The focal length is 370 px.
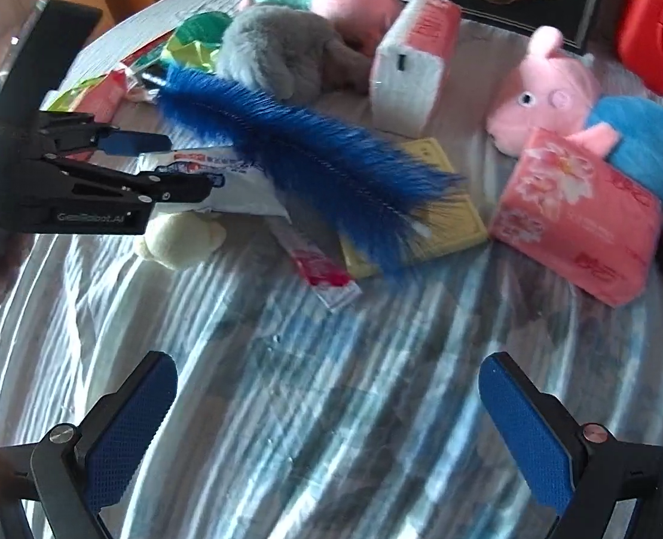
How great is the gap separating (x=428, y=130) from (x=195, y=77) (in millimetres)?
219

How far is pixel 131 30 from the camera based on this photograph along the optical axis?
0.488 metres

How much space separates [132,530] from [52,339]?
16.7cm

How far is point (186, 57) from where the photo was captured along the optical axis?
0.336 meters

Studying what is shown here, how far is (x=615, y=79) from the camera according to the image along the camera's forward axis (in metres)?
0.331

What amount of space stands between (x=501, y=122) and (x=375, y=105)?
107 millimetres

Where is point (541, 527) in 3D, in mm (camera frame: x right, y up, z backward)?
(128, -162, -159)

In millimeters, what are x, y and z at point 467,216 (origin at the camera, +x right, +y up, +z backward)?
(97, 37, -249)

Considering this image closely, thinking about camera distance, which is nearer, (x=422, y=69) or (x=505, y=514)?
(x=505, y=514)

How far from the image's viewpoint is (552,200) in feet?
0.646

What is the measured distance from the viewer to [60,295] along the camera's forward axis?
0.258m

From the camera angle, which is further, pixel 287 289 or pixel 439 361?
pixel 287 289

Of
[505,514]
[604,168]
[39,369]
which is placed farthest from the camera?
[39,369]

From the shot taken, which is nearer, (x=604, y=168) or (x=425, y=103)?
(x=604, y=168)

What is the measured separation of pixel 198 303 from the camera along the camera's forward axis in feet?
0.808

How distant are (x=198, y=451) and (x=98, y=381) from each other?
0.305 feet

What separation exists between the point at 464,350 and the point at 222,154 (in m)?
0.205

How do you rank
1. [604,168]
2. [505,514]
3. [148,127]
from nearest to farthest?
1. [505,514]
2. [604,168]
3. [148,127]

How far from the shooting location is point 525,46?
0.363m

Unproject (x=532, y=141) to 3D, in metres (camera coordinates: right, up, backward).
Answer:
(0.143, 0.088, -0.222)

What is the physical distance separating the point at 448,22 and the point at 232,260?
0.260 meters

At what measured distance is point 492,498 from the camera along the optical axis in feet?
0.570

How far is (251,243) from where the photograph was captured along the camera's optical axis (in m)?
0.264
